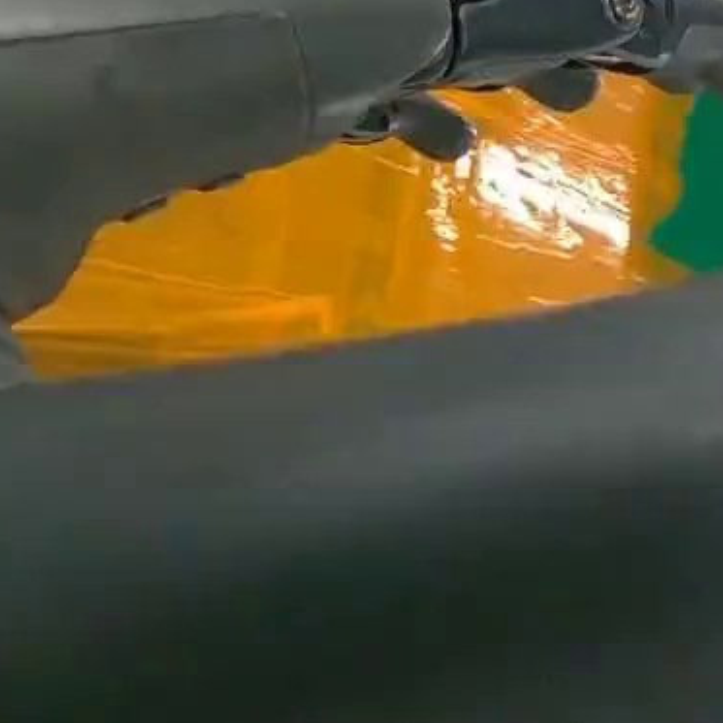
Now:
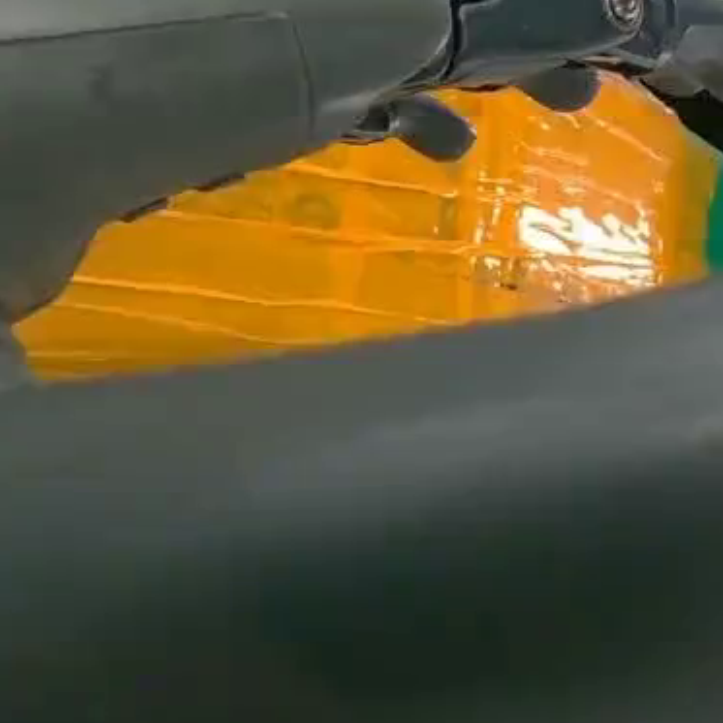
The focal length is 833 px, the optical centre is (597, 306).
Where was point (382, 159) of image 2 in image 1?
hidden
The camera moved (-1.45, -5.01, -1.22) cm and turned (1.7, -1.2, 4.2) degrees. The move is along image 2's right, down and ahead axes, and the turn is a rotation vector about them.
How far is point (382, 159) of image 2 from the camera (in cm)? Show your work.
Same point in image 1: hidden, so can't triangulate
Depth by eye ~ 35.6 cm
